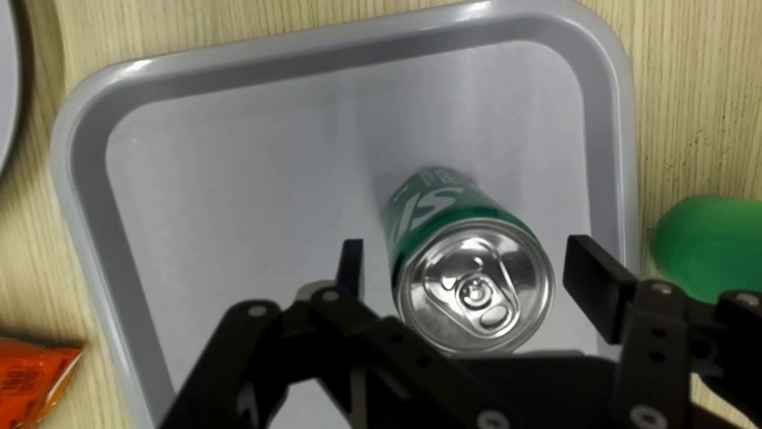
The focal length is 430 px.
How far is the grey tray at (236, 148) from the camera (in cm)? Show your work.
True size: about 30.8 cm
Edge pixels: (80, 261), (632, 83)
Apparent size = sqrt((632 - 80)^2 + (261 - 83)^2) = 580 px
Distance from the camera = focal length * true size / apparent size = 430 * 30.8 / 580 = 22.8 cm
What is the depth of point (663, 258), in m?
0.250
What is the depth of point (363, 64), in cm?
23.0
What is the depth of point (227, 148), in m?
0.240
